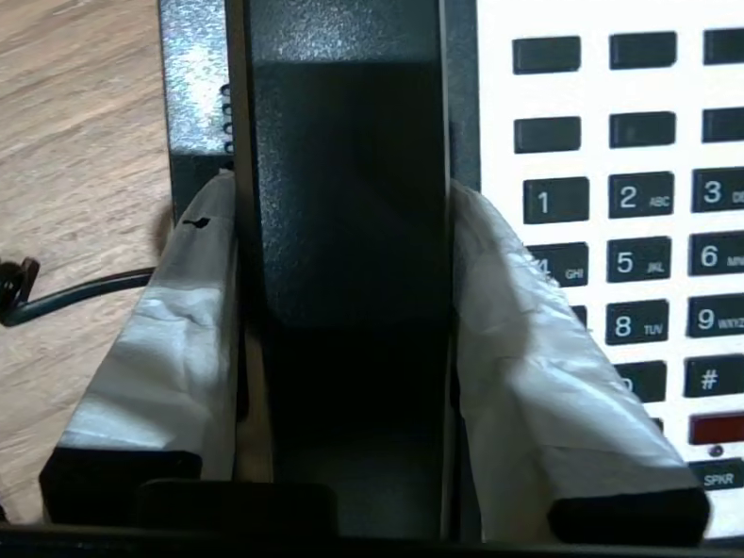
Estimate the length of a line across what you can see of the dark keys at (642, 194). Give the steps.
Real span ~ 1.5 cm
Endpoints: (609, 197), (673, 192)
Apparent span = sqrt((673 - 609)**2 + (197 - 192)**2) = 64 px
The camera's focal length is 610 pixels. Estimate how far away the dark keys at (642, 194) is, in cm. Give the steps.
Depth = focal length * real span / apparent span = 610 * 1.5 / 64 = 14.3 cm
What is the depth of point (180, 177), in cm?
14.5
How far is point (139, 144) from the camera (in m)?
0.175
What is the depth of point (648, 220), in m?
0.141
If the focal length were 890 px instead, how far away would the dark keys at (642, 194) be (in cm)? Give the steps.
Depth = focal length * real span / apparent span = 890 * 1.5 / 64 = 20.9 cm
